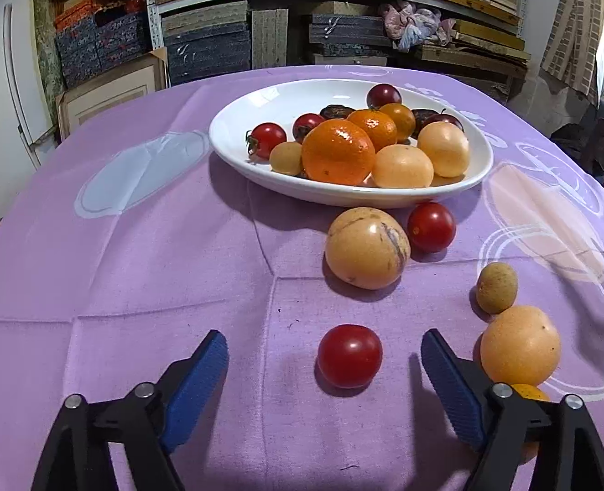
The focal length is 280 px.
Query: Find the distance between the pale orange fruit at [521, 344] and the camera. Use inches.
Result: 3.5 inches
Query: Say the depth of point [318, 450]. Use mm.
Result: 93 millimetres
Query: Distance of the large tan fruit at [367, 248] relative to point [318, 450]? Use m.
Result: 0.093 metres
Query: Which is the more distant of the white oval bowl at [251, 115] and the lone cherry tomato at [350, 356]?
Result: The white oval bowl
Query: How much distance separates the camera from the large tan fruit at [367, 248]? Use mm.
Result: 129 millimetres
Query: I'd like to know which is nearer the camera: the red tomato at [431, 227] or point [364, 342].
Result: Point [364, 342]
